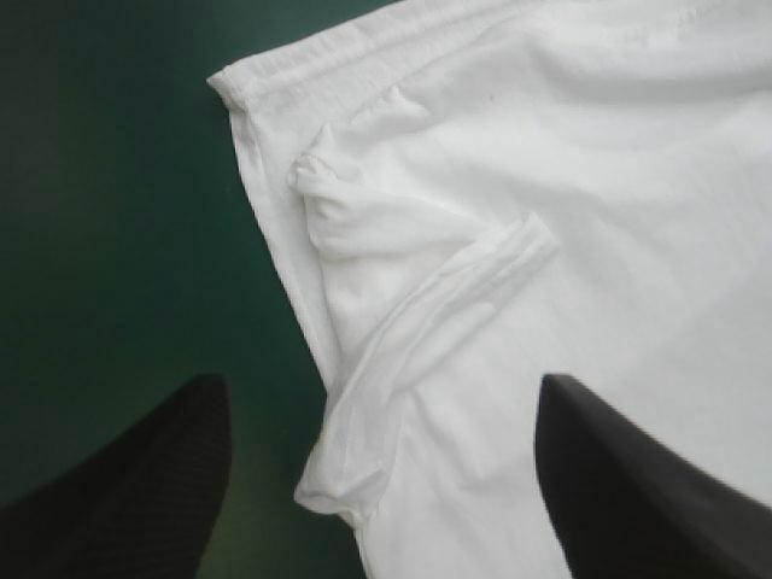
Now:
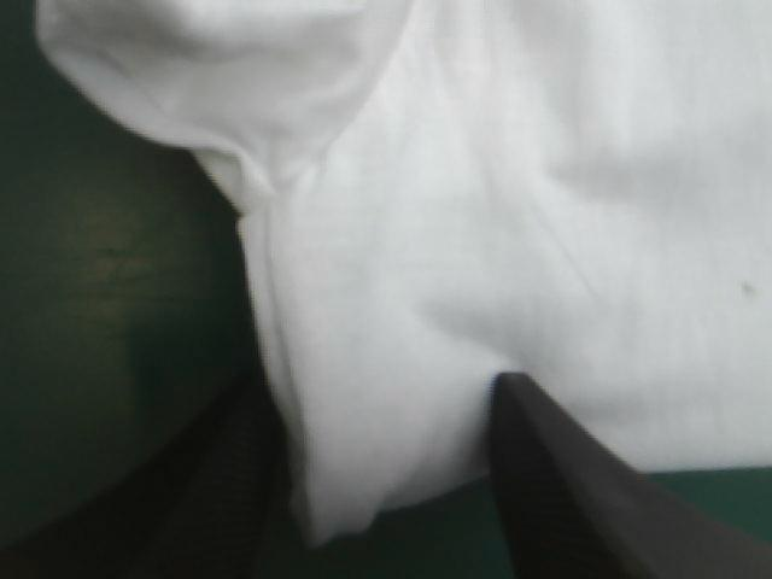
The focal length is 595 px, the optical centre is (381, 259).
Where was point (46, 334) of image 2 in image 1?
out of view
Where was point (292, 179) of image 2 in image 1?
[369, 521]
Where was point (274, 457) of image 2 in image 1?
on the gripper
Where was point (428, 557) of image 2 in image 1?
out of view
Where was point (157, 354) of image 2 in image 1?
out of view
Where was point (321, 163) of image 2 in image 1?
[377, 512]
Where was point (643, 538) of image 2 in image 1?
on the gripper
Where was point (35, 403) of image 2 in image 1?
out of view
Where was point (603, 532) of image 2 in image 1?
on the gripper
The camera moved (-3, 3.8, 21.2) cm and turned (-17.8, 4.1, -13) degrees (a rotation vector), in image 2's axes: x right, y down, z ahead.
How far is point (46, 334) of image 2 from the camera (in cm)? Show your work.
Same point in image 1: out of view, so can't triangulate
Depth by eye: about 11.5 cm
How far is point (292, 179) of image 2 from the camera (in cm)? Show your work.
Same point in image 1: (369, 521)
Lens distortion: small
With the camera's turn undone = (369, 521) rotated by (17.8, -4.1, 13) degrees = (294, 310)
Disparity in y = 310 - 179 = 131 px
Pixels from centre = 310 - 259 = 51 px
Depth = (focal length * move down - pixels from centre * move ahead) / disparity = (595 * 3.8 - 51 * 21.2) / 131 = (2261 - 1081.2) / 131 = 1179.8 / 131 = 9.0 cm
